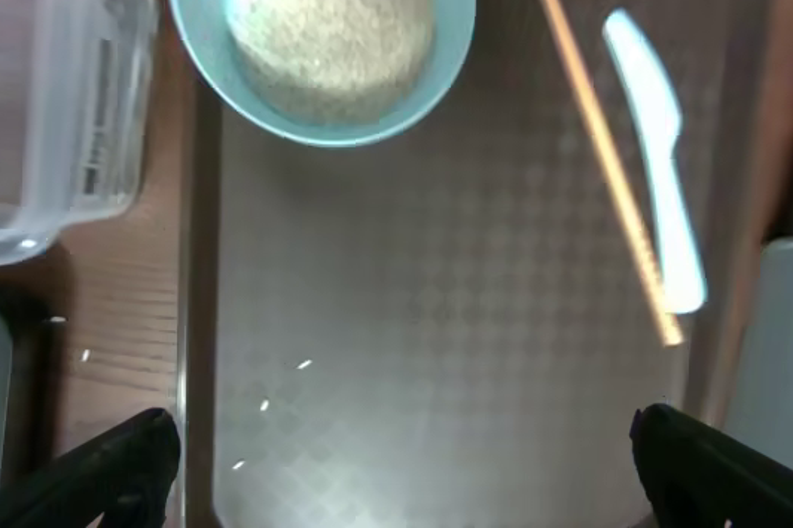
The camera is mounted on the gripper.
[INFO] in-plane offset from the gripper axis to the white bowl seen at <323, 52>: left by 3.8cm; up by 6.1cm
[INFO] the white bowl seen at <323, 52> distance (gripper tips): 18.8cm
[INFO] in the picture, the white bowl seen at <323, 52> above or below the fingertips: above
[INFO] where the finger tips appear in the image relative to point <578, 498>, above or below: above
